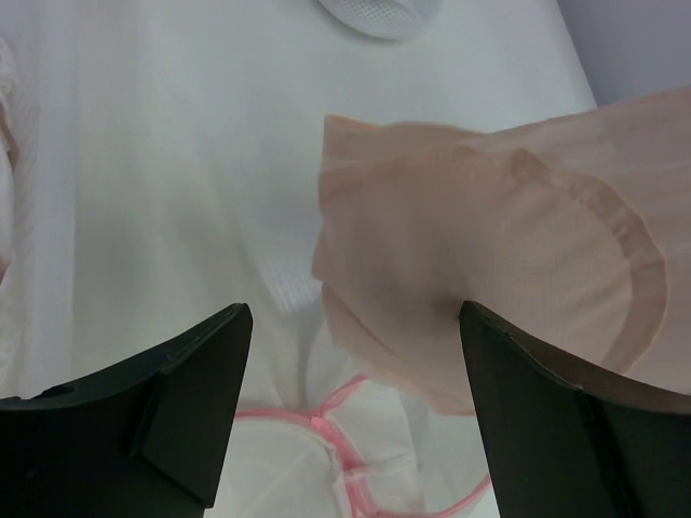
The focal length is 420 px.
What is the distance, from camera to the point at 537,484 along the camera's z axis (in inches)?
3.38

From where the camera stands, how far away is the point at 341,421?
0.310m

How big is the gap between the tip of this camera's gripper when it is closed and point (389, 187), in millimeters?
49

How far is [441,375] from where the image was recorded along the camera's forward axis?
161 millimetres

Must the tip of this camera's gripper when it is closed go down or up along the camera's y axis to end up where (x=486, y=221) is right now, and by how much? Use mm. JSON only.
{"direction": "up", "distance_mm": 33}

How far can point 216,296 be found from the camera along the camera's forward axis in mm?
306

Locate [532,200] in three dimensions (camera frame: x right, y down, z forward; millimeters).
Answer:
(65, -21, 151)

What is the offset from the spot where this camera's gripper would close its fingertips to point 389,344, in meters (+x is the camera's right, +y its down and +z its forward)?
(0.014, 0.014, 0.013)

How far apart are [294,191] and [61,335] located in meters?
0.213

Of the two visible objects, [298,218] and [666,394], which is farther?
[298,218]

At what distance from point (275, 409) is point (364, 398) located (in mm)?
66

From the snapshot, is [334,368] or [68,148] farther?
[334,368]

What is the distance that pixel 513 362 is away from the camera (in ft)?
0.322

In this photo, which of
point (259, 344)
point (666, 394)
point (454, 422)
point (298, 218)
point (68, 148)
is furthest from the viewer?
point (454, 422)

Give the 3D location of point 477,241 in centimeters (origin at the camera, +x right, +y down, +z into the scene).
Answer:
(4.6, -0.7, 15.4)

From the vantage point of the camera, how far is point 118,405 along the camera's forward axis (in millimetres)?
68

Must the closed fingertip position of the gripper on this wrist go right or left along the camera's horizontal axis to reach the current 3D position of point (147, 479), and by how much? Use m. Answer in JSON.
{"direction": "left", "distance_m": 0.039}

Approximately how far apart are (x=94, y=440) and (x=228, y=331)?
6.2cm

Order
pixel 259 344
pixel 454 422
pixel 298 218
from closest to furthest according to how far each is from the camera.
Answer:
pixel 259 344 < pixel 298 218 < pixel 454 422

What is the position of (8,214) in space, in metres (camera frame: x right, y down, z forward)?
(-0.159, -0.021, 0.194)

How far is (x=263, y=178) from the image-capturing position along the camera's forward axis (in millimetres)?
341

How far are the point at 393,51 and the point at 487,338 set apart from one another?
15.78 inches

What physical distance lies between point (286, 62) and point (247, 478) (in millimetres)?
336

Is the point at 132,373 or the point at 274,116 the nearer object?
the point at 132,373

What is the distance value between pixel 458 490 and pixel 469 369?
31.2cm

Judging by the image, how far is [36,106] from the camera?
0.605ft

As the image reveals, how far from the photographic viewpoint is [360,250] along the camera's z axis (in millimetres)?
160
